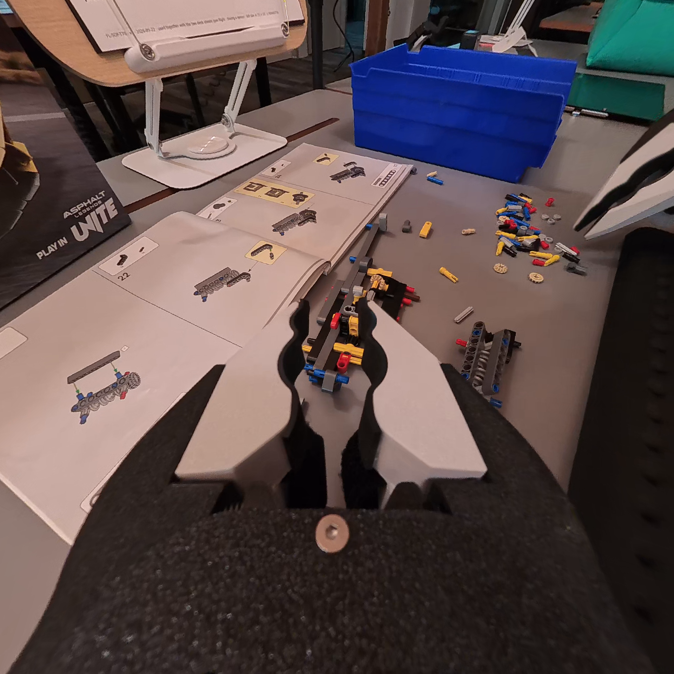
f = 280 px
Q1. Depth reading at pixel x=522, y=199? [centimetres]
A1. 36.7 centimeters

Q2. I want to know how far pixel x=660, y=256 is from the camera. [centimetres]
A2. 27.4 centimeters

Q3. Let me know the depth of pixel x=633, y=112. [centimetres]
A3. 58.6 centimeters

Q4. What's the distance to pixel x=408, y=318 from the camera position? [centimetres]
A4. 25.2 centimeters

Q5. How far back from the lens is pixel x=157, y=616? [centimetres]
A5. 4.1 centimeters

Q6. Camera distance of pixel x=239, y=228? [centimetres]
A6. 32.4 centimeters

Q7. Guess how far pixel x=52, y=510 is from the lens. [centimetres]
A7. 16.0 centimeters

